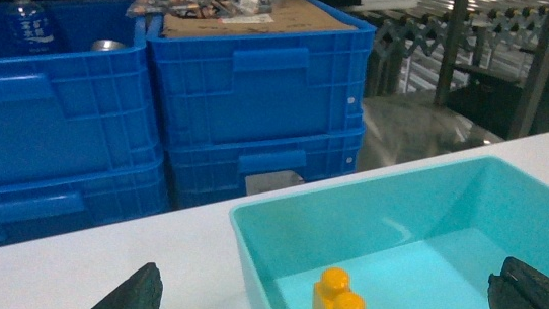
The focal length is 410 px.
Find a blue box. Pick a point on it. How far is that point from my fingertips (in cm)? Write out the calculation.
Where the fingertips would meet: at (331, 269), depth: about 10.0 cm
Blue box: at (252, 87), depth: about 58.4 cm
Forward = object depth - fingertip depth = 58.4 - 10.0 = 48.4 cm
Right of the fingertips: about -7.0 cm
Down from the fingertips: about -15.0 cm
Total distance = sqrt(forward^2 + right^2 + down^2) = sqrt(48.4^2 + (-7.0)^2 + (-15.0)^2) = 51.2 cm
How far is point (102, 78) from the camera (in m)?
0.48
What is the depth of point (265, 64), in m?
0.56
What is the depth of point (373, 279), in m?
0.44
